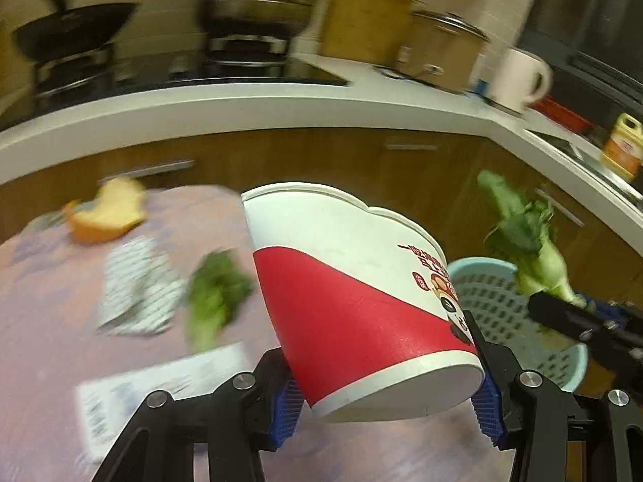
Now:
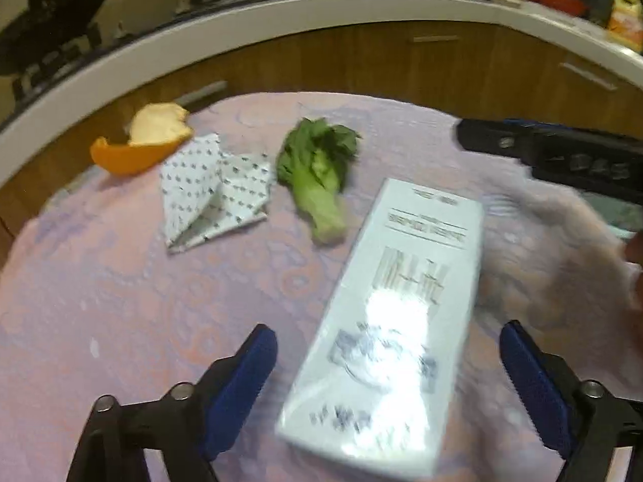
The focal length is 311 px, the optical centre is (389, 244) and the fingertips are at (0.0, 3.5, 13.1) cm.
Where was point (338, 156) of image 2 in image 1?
[229, 296]
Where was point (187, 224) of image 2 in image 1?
[113, 315]
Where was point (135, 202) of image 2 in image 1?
[87, 269]
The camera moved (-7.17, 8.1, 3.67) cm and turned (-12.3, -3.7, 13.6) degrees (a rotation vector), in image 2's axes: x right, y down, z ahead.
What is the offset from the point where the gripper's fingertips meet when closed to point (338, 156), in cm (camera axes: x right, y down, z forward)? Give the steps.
Same point in image 1: (229, 296)
Lens distortion: too large to triangulate
Estimated depth ≈ 20.6 cm
Right of the camera ≈ -3.5 cm
Down from the camera ≈ -6.0 cm
From the fingertips = (right, down, depth) − fingertips = (-3.5, -6.0, 20.6) − (0.0, 3.5, 13.1) = (-3.5, -9.5, 7.5) cm
Between the fingers? no
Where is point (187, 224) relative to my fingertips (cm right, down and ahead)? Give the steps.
Same point in image 1: (113, 315)
Lens distortion: too large to triangulate
Estimated depth ≈ 16.0 cm
Right of the camera ≈ -12.2 cm
Down from the camera ≈ -1.2 cm
From the fingertips = (right, down, depth) − fingertips = (-12.2, -1.2, 16.0) − (0.0, 3.5, 13.1) = (-12.2, -4.7, 2.9) cm
Between the fingers? no
